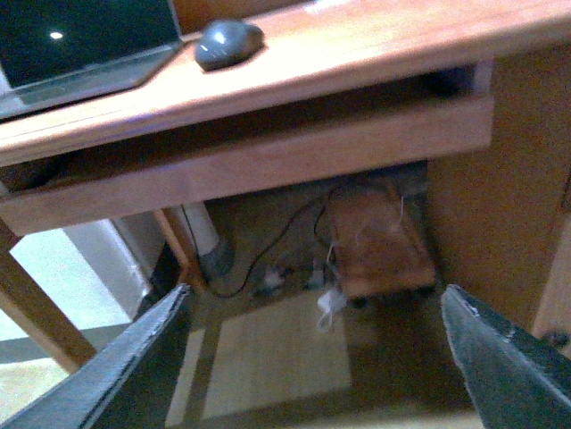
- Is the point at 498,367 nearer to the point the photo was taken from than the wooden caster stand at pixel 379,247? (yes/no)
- Yes
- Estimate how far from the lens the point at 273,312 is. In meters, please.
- About 1.051 m
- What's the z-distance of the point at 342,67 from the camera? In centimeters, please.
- About 28.5 cm
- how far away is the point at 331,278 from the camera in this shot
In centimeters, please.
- About 109.3 cm
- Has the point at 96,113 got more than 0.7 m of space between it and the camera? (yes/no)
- No
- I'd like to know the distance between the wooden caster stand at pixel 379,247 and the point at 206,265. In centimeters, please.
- About 56.1 cm
